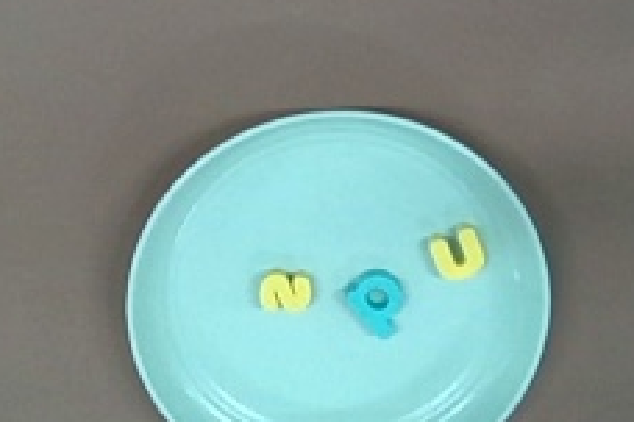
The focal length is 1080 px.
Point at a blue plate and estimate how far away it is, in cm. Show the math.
Position in the image: (307, 403)
Edge pixels: (129, 304), (549, 304)
Size in the image = 549 - 129 = 420 px
True size ~ 19.8 cm
Distance from the camera = focal length * true size / size in the image = 1080 * 19.8 / 420 = 50.9 cm
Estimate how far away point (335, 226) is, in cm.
51.6
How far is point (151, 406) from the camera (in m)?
0.545
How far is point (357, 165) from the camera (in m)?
0.507
